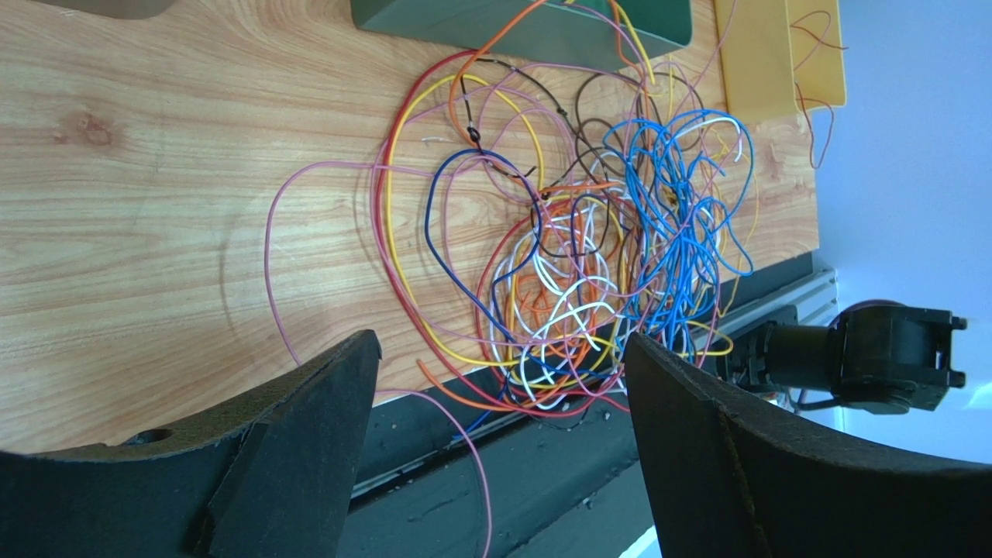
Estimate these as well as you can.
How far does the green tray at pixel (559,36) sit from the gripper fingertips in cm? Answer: About 18.1 cm straight-line.
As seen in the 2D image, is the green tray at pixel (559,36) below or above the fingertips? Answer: In the 2D image, the green tray at pixel (559,36) is above the fingertips.
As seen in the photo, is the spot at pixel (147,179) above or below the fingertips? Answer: In the photo, the spot at pixel (147,179) is above the fingertips.
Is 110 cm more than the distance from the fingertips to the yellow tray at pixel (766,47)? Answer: Yes.
